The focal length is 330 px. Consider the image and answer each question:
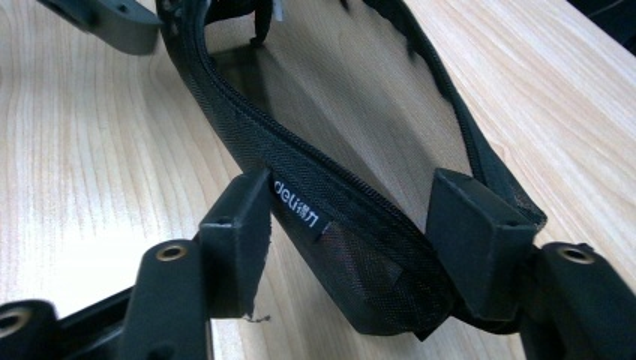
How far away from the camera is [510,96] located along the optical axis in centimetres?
23.5

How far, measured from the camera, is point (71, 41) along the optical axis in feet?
0.70

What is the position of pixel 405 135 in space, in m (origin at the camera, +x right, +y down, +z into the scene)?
(0.055, -0.027, 0.202)

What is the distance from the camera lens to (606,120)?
0.23m

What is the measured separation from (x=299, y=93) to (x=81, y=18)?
121 millimetres

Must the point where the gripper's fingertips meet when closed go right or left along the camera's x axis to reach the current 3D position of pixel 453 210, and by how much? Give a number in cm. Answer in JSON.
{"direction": "right", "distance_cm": 2.6}

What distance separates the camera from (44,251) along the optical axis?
0.14m

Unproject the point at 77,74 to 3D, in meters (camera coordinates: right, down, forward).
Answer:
(-0.148, -0.065, 0.200)

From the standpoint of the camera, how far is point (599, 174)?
0.20 metres

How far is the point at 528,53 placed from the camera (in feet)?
0.87

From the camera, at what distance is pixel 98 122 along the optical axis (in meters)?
0.18

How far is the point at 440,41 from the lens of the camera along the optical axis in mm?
260

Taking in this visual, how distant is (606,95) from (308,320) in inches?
11.05

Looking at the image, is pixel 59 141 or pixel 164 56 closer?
pixel 59 141

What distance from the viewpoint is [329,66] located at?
0.748 feet

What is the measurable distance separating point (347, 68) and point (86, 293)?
19.6 centimetres

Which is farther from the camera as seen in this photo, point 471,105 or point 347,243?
point 471,105

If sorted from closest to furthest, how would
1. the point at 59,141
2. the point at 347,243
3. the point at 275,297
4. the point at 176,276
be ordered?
the point at 176,276 < the point at 347,243 < the point at 275,297 < the point at 59,141

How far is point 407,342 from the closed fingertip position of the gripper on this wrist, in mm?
76

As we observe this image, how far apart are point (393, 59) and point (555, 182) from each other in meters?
0.13

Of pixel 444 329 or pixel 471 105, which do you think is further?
pixel 471 105

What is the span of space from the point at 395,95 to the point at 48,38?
0.762 feet

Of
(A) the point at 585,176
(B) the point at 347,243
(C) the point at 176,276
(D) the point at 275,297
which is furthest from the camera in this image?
(A) the point at 585,176

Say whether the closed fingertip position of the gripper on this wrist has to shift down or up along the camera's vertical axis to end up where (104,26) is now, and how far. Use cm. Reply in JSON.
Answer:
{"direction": "up", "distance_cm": 5.9}

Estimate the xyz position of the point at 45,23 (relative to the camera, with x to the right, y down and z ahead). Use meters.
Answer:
(-0.185, -0.106, 0.220)

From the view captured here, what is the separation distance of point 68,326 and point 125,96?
0.559ft

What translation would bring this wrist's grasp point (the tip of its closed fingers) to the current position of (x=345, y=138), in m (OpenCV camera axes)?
(0.008, -0.031, 0.083)
